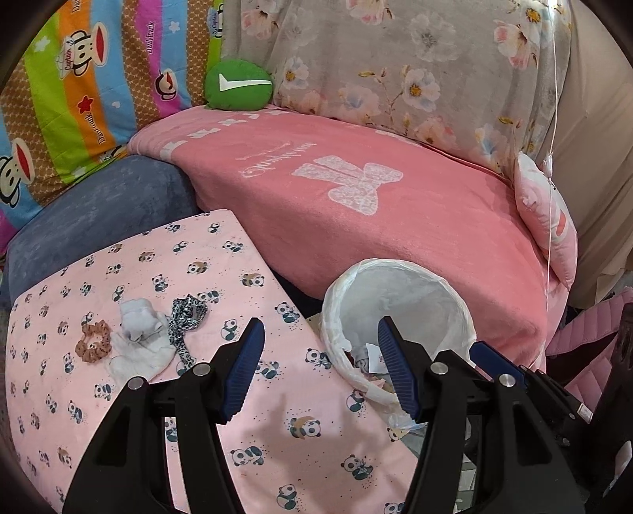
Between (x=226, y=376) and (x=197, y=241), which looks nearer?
(x=226, y=376)

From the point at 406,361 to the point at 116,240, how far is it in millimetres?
722

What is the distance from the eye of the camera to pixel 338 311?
0.325 m

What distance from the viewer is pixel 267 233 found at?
1.814 feet

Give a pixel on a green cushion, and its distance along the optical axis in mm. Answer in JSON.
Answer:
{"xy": [237, 85], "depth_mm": 882}

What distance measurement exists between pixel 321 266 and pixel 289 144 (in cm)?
39.7

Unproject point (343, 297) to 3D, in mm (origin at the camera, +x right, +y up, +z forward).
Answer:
(31, -56, 353)

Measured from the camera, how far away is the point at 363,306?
46.8 cm

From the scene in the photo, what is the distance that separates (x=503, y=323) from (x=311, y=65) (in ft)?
3.725

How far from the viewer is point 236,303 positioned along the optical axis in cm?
32.7

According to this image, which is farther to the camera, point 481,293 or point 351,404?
point 481,293

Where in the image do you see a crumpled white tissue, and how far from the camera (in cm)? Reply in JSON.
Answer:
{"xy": [135, 336], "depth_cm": 22.6}

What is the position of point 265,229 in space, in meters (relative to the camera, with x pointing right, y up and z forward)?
(-0.132, 0.070, 0.551)

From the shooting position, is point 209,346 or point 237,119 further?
point 237,119

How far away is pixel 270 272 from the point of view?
15.03 inches

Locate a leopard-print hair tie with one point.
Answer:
[183, 320]

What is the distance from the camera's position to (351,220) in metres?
0.442

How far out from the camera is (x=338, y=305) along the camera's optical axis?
0.330m

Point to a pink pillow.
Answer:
(547,221)

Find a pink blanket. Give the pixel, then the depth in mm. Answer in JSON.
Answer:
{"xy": [356, 197], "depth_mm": 486}

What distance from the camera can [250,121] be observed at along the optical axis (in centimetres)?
80.3

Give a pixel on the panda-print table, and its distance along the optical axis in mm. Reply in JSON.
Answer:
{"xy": [276, 426], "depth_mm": 220}

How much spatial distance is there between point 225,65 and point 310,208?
3.363 ft
